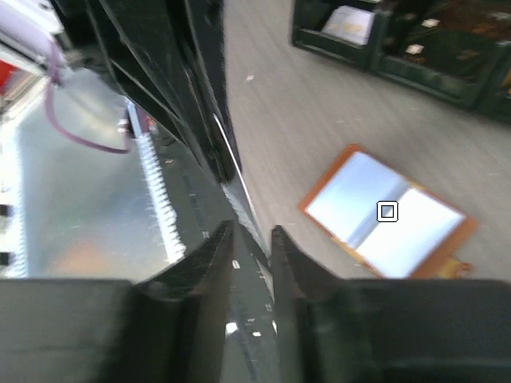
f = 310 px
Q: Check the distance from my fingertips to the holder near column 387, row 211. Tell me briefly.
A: My estimate: 23 centimetres.
